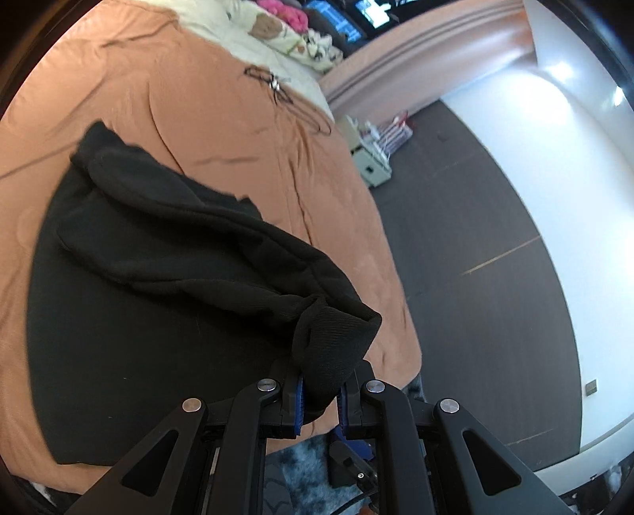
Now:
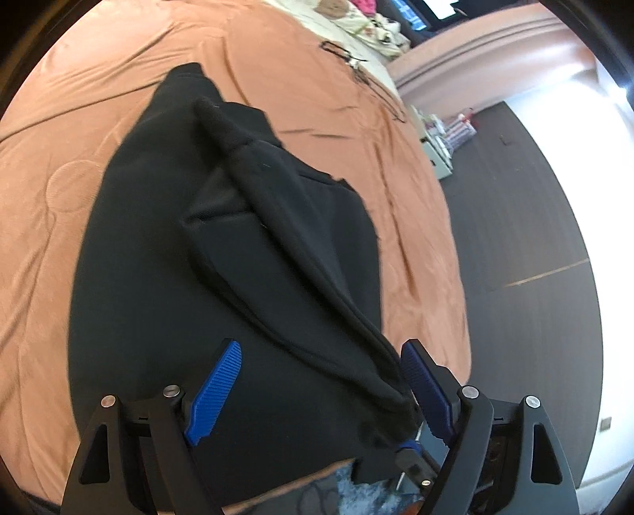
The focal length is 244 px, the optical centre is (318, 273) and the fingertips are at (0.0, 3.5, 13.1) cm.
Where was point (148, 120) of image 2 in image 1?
[67, 174]
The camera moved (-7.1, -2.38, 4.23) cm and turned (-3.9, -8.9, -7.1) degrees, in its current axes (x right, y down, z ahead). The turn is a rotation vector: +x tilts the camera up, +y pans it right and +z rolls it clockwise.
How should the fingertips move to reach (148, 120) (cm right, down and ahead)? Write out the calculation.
In image 1: (67, 174)
Lens distortion: too large to triangulate
Depth ~ 13.2 cm
Right of the camera ~ -13.9 cm
Down from the camera ~ -12.5 cm
From the fingertips = (right, down, depth) - fingertips = (-13.9, -12.5, 13.2) - (0.0, 3.5, 13.1) = (-13.9, -16.0, 0.1) cm
Would closing now pinch that exact spot? no
